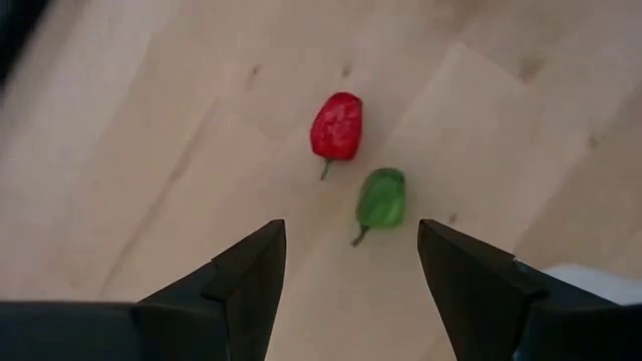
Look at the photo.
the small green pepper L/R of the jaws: right
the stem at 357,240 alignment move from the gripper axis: right: 0.8 cm / down: 3.5 cm
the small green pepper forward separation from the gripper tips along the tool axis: 4.7 cm
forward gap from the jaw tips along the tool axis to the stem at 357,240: 6.2 cm
